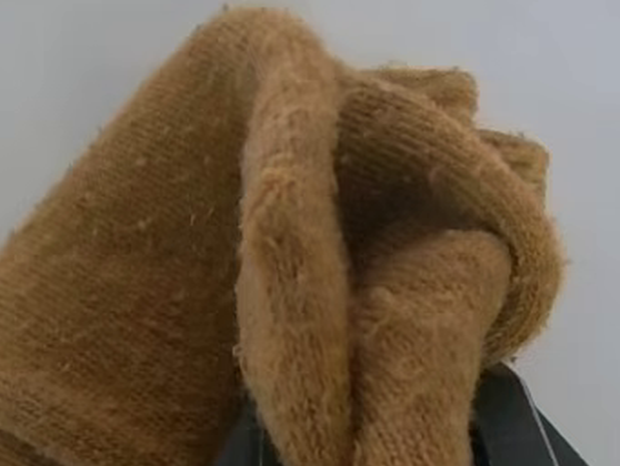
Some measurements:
| distance from camera to point (2, 323) (centimetres) | 9 |
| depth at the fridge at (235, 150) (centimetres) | Not in the image. |
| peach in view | 0. |
| point (370, 79) distance from lens (centimetres) | 8 |
| depth of the mustard-yellow sock at (271, 341) (centimetres) | 6 |
